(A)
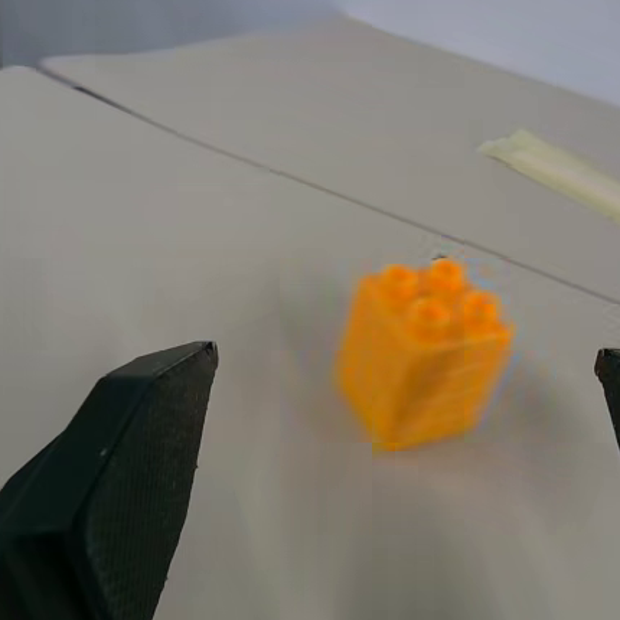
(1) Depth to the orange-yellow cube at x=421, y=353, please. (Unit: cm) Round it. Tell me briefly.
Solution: The distance from the camera to the orange-yellow cube at x=421, y=353 is 14 cm.
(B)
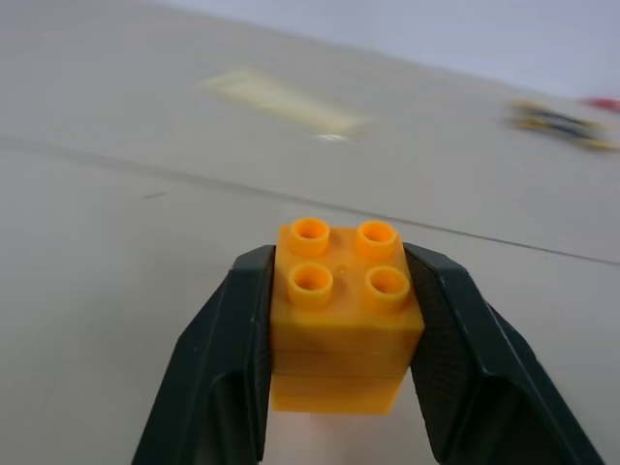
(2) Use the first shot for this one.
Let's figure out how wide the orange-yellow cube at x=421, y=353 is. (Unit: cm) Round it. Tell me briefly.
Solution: The width of the orange-yellow cube at x=421, y=353 is 5 cm.
